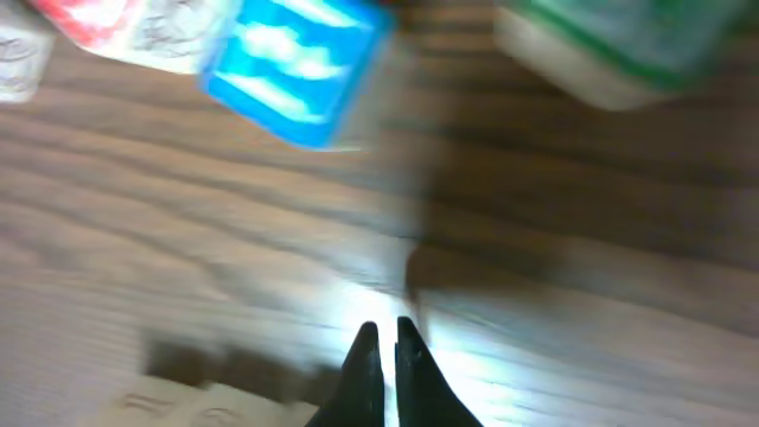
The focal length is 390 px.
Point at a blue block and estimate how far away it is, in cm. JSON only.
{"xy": [288, 67], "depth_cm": 7.7}
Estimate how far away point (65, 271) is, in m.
0.149
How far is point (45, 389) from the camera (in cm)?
16.3
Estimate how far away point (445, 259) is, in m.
0.107
